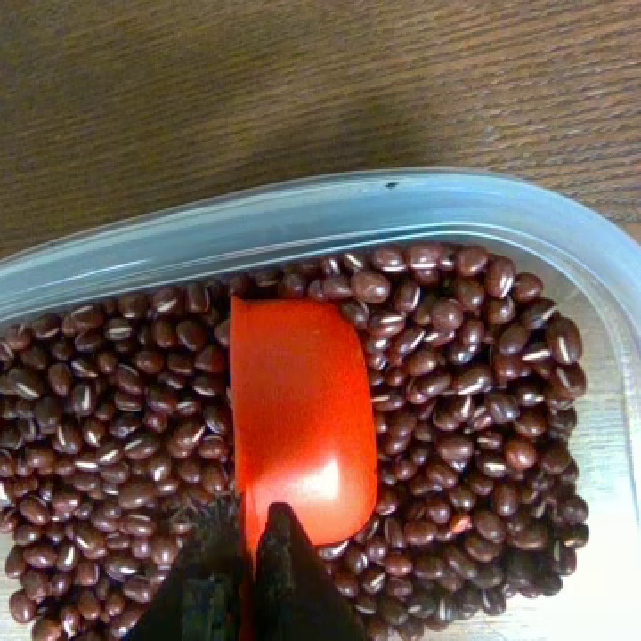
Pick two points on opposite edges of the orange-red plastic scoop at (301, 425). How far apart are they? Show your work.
True size ≈ 2.9 cm
Endpoints: (235, 429), (373, 422)
Size in the image = √((373 − 235)² + (429 − 422)²) = 138 px
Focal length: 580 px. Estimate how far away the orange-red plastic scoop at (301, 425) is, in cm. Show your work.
Distance from the camera = focal length × true size ÷ size in the image = 580 × 2.9 ÷ 138 = 12.2 cm
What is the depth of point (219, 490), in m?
0.129
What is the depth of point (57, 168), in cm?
18.1
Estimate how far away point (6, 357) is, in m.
0.130
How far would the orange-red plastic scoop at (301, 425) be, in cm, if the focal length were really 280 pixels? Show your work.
Distance from the camera = focal length × true size ÷ size in the image = 280 × 2.9 ÷ 138 = 5.9 cm
